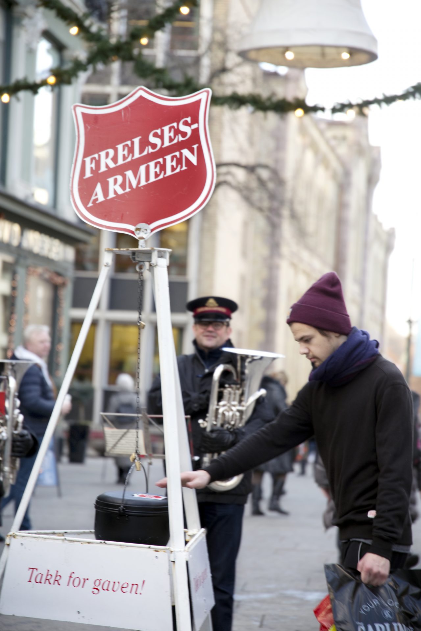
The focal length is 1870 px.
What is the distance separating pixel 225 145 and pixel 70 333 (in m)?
7.56

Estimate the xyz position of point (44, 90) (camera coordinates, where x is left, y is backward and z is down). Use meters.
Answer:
(3.10, -34.77, -4.20)

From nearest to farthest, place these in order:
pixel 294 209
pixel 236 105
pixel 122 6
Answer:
pixel 236 105 → pixel 122 6 → pixel 294 209

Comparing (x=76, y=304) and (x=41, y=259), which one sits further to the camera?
(x=76, y=304)

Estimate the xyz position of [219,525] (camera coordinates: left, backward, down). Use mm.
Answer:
(-52, -10309, 1164)

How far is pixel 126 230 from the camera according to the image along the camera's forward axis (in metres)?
8.52

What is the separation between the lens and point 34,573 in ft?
25.9

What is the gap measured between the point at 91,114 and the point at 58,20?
1044 inches

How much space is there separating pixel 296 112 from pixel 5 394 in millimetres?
6517

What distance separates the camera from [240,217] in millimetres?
62421

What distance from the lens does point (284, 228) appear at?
70.8 m

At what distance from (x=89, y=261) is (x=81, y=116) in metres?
50.0

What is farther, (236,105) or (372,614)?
(236,105)

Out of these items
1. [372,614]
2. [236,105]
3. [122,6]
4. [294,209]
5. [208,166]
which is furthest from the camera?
[294,209]

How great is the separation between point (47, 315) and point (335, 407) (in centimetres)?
2851

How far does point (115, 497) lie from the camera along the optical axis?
820 cm

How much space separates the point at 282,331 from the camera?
234 ft

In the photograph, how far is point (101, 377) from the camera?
191 feet

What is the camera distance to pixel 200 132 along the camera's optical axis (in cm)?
849

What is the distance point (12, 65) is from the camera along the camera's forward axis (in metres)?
31.5

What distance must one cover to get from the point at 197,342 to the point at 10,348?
2006 cm

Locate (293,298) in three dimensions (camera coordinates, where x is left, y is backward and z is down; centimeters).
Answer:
(-346, -7808, -72)
